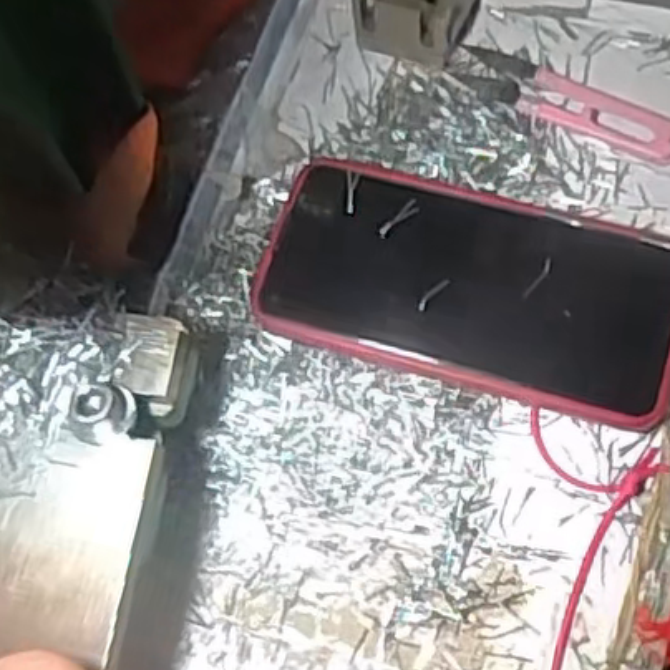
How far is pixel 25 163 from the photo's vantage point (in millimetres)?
335

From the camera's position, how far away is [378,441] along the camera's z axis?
0.373 m

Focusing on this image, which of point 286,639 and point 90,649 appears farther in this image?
point 286,639

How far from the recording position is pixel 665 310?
1.200 feet

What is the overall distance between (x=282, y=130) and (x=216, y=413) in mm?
134

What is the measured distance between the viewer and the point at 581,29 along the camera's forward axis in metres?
0.440

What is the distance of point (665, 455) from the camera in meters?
0.358

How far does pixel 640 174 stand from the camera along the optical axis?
0.407 meters

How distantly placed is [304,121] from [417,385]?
135mm

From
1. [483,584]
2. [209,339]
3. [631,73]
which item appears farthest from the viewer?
[631,73]

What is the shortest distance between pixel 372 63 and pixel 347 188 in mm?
79

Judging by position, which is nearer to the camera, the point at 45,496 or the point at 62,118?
the point at 45,496

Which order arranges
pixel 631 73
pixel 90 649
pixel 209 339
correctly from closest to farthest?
1. pixel 90 649
2. pixel 209 339
3. pixel 631 73

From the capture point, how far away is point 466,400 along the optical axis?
0.376 m

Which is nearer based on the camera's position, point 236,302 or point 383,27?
point 236,302

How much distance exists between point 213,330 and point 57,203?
0.250 ft

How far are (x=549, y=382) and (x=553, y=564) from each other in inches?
2.61

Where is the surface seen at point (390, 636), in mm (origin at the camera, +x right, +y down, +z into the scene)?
(20, 106, 347)

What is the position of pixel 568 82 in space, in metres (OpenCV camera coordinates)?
(0.099, -0.107, 0.428)

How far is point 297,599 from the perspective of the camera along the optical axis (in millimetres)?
355

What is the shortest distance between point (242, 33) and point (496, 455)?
0.237m

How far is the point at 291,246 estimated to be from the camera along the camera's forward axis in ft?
1.295

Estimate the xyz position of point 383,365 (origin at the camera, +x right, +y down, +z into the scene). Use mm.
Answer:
(19, 12, 378)
